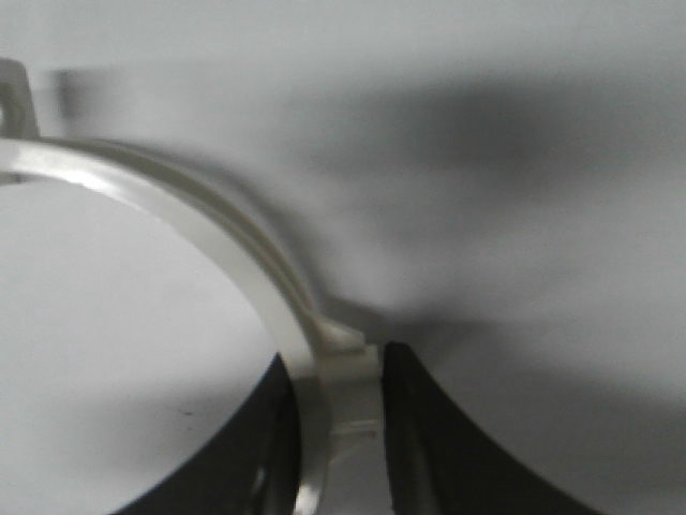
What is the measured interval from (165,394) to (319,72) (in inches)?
3.55

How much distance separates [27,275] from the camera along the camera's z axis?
135 millimetres

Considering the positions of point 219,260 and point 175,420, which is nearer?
point 219,260

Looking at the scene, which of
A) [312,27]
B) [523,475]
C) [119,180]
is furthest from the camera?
[312,27]

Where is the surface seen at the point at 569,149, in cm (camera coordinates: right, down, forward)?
(5.2, -2.1, 12.0)

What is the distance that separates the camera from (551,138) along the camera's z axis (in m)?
0.12

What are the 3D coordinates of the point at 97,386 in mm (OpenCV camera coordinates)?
(-63, 37, 139)

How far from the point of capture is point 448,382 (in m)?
0.13

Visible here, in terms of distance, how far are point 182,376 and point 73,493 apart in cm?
4.5

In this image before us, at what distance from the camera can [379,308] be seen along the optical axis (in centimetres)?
12.6

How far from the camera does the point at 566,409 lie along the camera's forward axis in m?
0.13

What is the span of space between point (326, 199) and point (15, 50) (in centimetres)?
8.1

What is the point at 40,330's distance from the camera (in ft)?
0.45

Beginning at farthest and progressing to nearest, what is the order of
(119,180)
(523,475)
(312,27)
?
(312,27)
(119,180)
(523,475)

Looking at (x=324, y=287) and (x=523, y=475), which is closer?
(x=523, y=475)

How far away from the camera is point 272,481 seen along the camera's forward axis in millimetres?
67

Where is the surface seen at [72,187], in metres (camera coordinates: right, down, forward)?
(-0.066, -0.014, 0.132)

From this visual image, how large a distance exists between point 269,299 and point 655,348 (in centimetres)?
9.2

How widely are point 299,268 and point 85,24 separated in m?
0.07

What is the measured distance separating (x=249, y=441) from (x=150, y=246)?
7.1cm

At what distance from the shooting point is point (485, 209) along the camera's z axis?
0.12m

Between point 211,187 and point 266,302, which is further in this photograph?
point 211,187

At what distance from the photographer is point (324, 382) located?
10.3 cm
